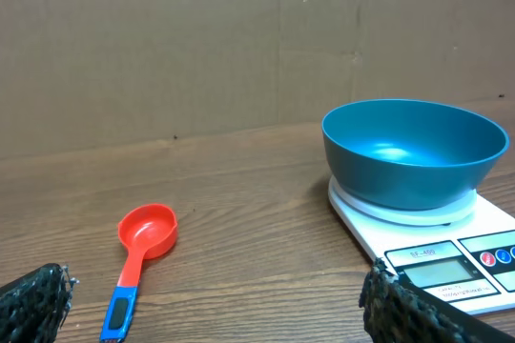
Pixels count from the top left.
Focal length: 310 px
Is the blue bowl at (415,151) still farther away than 22 cm along the line the tool tip is pointing? (Y/N)
Y
How far is the white scale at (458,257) displaced sideways from the gripper fingers in centimeters?
Around 21.3 cm to the right.
Work out how far left or right the blue bowl is from the claw. Use centimeters.
24.5 cm to the right, approximately.
